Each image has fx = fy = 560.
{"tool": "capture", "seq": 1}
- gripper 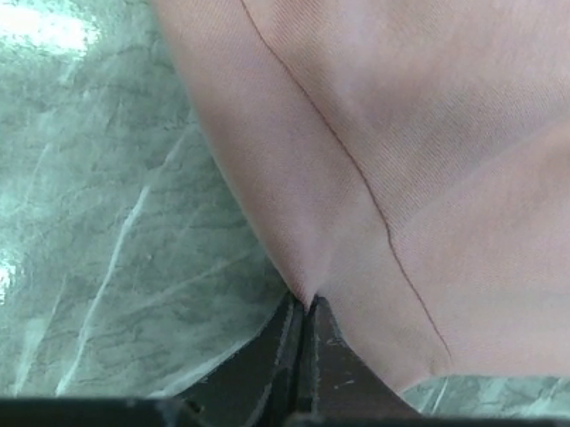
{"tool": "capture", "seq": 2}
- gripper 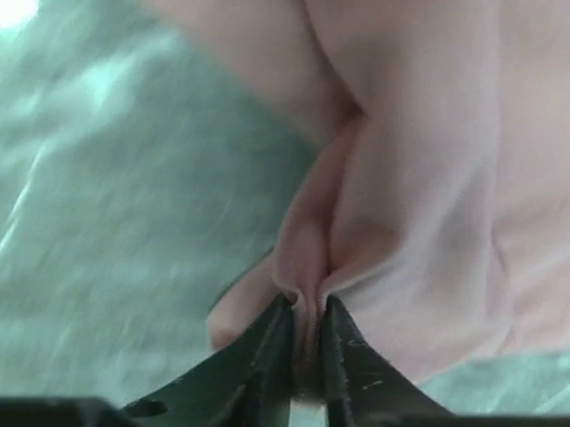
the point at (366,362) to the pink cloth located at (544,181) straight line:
118 mm
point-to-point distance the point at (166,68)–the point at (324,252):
62 mm
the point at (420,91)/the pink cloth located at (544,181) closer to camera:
the point at (420,91)
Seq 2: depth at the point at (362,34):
133 mm
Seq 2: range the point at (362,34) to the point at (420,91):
20 mm
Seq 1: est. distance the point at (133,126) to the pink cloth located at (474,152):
107 mm
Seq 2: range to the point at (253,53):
137 mm
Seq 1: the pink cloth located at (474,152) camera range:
180 mm
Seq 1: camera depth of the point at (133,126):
162 mm
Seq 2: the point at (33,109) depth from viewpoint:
135 mm
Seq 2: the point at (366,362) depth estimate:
94 mm
